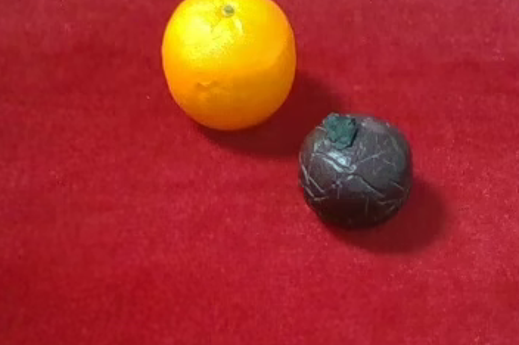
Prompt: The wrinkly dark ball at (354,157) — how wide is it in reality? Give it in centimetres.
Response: 5.5 cm

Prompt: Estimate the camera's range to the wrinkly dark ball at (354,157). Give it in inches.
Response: 17.3 in

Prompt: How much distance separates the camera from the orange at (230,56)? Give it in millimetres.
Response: 462 mm

